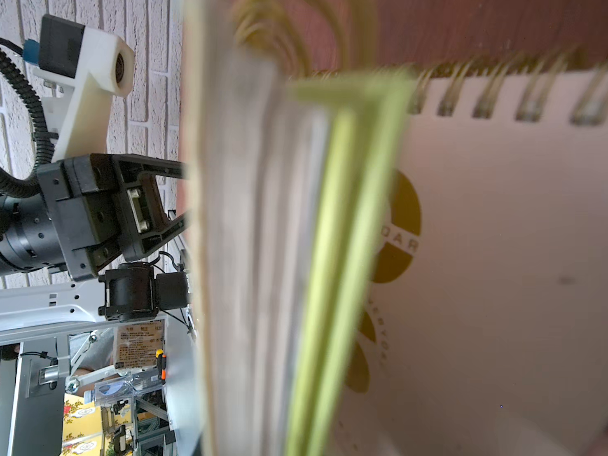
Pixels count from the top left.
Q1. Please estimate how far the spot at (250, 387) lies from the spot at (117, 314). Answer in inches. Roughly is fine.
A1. 17 inches

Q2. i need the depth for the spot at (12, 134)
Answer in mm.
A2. 489 millimetres

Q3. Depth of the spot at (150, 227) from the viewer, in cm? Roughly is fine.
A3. 19 centimetres

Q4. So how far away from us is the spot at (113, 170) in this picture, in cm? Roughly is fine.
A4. 17 centimetres

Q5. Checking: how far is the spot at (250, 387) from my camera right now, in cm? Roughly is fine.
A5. 7 centimetres

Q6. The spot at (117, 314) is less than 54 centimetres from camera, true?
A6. yes

